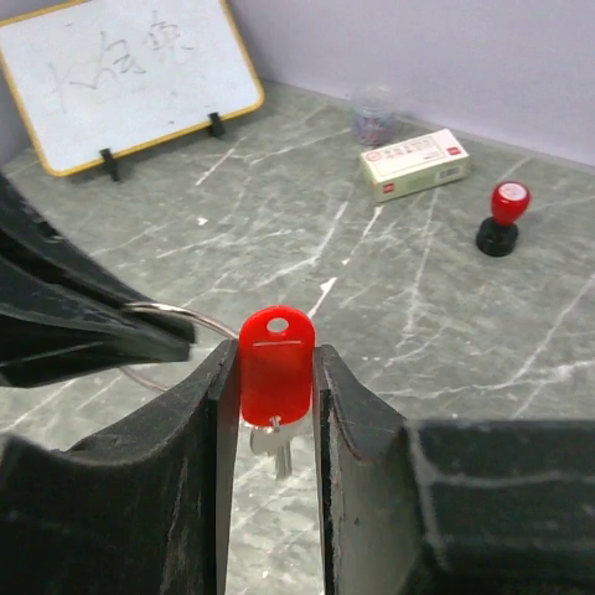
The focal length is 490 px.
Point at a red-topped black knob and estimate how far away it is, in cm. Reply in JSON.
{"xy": [496, 238], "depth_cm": 49.7}
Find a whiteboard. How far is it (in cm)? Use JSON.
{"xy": [122, 77], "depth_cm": 63.2}
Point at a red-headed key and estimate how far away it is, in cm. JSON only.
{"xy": [279, 335], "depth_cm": 14.2}
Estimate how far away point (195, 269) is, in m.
0.537
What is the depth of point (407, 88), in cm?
65.0
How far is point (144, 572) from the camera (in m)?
0.063
